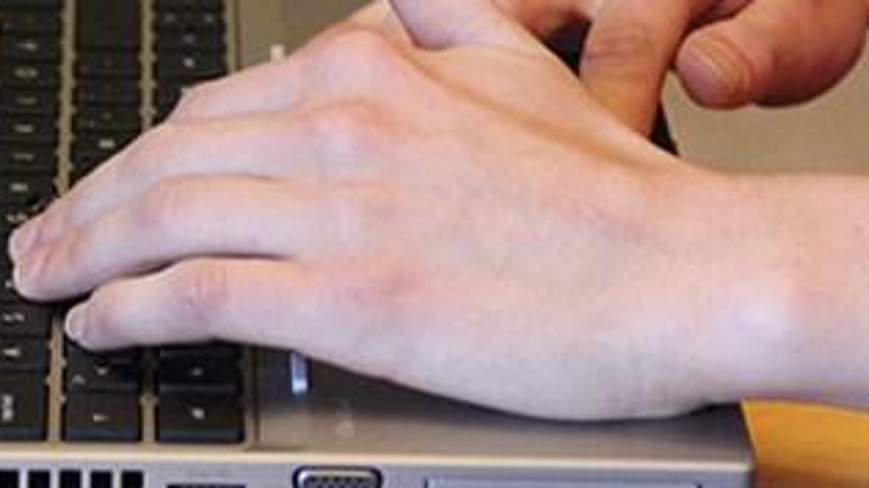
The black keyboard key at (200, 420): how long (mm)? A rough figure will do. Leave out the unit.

17

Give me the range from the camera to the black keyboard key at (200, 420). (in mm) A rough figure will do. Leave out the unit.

979

